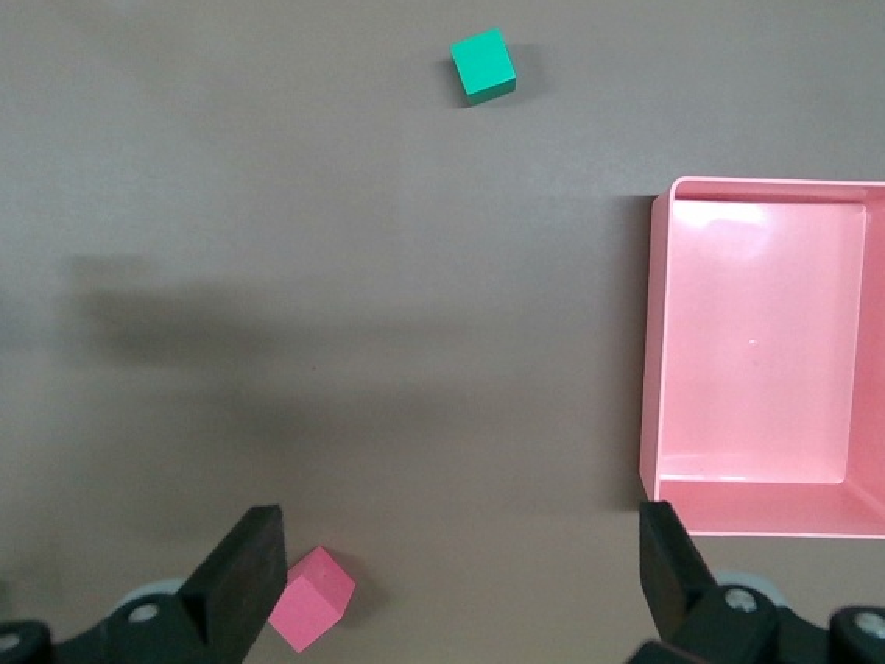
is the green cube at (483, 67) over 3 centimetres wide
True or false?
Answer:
True.
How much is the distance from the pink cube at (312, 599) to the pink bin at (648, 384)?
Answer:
39.3 centimetres.
